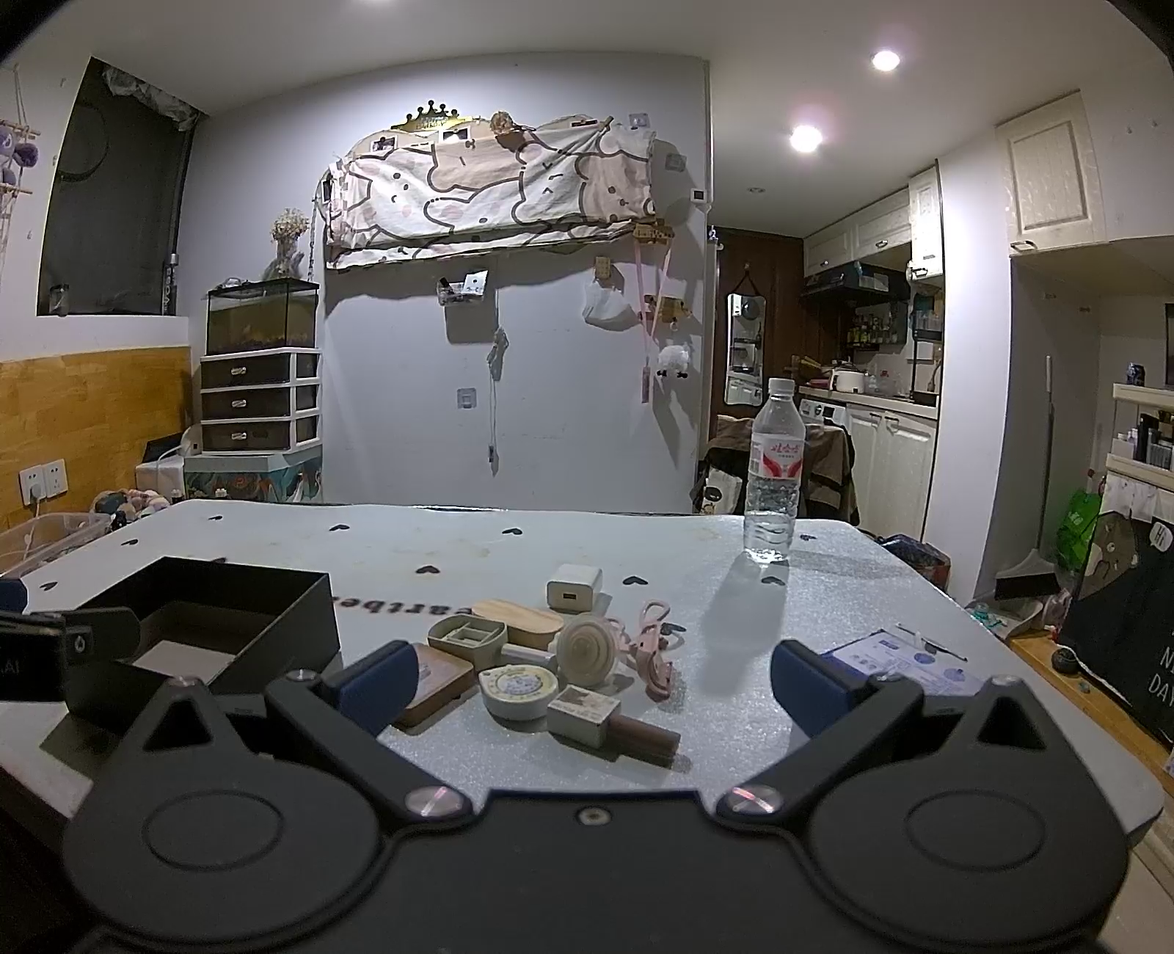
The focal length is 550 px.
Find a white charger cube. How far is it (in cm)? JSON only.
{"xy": [572, 586], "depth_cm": 51.7}
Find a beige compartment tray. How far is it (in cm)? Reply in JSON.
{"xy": [469, 635], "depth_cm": 42.8}
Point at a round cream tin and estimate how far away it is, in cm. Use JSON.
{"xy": [517, 690], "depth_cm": 35.7}
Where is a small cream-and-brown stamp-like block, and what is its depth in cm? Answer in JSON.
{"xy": [613, 719], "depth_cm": 32.7}
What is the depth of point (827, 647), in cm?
44.6
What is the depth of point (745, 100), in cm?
147.7
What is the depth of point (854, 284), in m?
2.733
